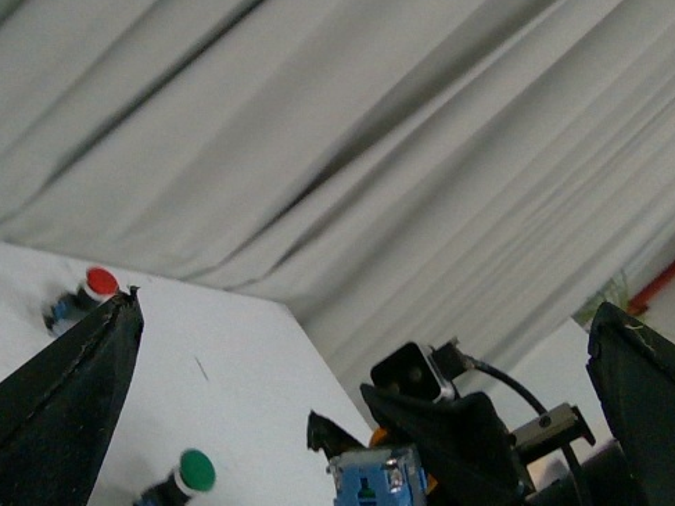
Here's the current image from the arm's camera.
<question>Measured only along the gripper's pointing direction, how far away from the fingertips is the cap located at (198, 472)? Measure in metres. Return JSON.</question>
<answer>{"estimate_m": 0.20}</answer>
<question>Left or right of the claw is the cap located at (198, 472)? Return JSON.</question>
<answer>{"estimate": "left"}</answer>
